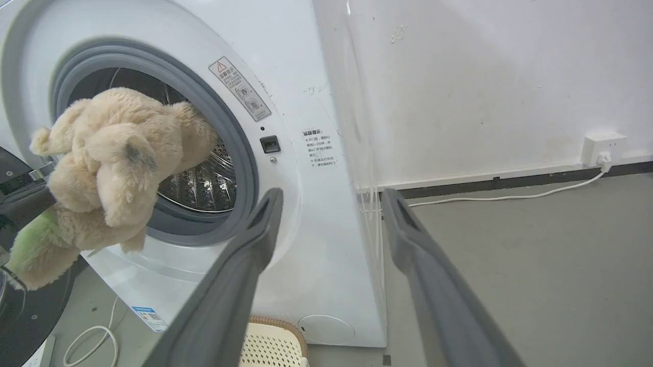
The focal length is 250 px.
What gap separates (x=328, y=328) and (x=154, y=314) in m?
0.434

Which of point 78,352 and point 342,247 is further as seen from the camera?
point 78,352

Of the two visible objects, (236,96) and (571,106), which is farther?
(571,106)

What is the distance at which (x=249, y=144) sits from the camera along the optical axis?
1.081ft

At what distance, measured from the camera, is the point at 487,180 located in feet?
2.670

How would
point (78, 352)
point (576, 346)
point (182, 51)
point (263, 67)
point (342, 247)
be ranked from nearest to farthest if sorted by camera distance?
point (263, 67) < point (182, 51) < point (342, 247) < point (576, 346) < point (78, 352)

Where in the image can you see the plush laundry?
(112, 168)

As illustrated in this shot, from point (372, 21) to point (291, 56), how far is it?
55.3cm

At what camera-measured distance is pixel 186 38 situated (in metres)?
0.270

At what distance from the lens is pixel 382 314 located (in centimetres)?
46.7

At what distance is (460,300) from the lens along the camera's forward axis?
6.3 cm

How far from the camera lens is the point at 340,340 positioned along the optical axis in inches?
19.66

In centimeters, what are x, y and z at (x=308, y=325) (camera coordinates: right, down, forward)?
(-3.1, 28.3, 48.5)

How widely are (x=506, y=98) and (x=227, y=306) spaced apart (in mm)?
877

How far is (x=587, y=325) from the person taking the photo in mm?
450

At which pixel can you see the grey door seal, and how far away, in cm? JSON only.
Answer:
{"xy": [239, 153], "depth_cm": 33.2}

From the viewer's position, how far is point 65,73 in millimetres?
317

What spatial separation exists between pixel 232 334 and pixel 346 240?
0.302 m

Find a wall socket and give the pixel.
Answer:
[604,148]

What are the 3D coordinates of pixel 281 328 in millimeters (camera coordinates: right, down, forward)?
(-79, 271, 457)
